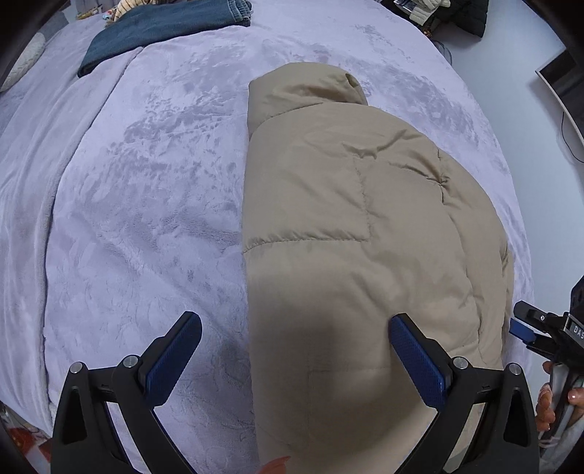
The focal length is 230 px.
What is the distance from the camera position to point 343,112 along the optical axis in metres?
0.149

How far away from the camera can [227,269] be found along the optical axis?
0.685ft

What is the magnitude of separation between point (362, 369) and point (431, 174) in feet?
0.490

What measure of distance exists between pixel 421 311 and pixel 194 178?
246 millimetres

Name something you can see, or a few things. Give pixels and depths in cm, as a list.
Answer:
- tan puffer jacket (358, 233): 13.0 cm
- lilac bed blanket (138, 204): 20.6 cm

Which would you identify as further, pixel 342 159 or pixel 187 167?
pixel 187 167

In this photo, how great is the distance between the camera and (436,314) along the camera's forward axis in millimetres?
127

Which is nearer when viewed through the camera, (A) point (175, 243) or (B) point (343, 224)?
(B) point (343, 224)

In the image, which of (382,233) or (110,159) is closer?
(382,233)

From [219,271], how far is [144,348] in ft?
0.388

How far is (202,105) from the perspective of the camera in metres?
0.248

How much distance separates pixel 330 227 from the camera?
0.131 meters

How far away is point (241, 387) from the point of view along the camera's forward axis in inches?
7.28

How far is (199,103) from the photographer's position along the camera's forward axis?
0.248 m

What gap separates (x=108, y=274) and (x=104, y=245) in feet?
0.114

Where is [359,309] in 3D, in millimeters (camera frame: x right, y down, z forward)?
(38, 35, 126)

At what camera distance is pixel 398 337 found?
108mm

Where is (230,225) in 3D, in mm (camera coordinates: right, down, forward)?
(-63, -23, 219)
